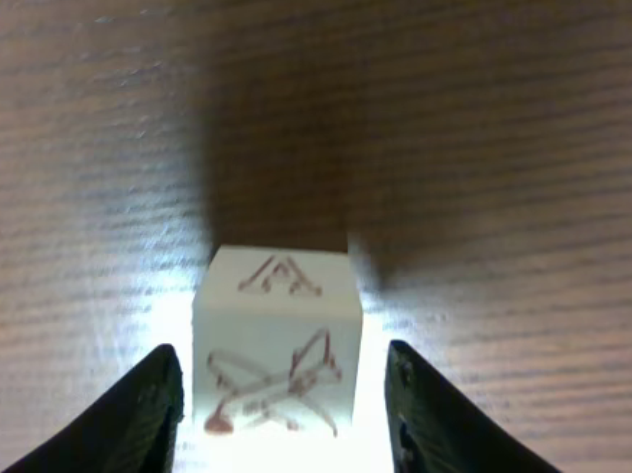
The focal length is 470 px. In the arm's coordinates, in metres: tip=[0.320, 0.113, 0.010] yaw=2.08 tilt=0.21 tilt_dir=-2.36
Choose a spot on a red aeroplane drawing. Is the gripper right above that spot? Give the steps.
Red aeroplane drawing: pixel (279, 365)
Where the gripper would land: (273, 383)
Gap right in the image ≈ 0.002 m
Gap up in the image ≈ 0.009 m
Image right, in the arm's axes = (cos(yaw), sin(yaw)) = (cos(2.08), sin(2.08)) = (-0.487, 0.873)
Image up, in the arm's axes = (-sin(yaw), cos(yaw)) = (-0.873, -0.487)
Move = gap right × image right + gap up × image up = 0.002 × (-0.487, 0.873) + 0.009 × (-0.873, -0.487) = (-0.009, -0.003) m
New position = tip + move = (0.320, 0.113) + (-0.009, -0.003) = (0.311, 0.110) m
Distance to move = √((-0.009)² + (-0.003)²) = 0.009 m
Lined up (within 0.02 m)? 0.009 < 0.02, so yes
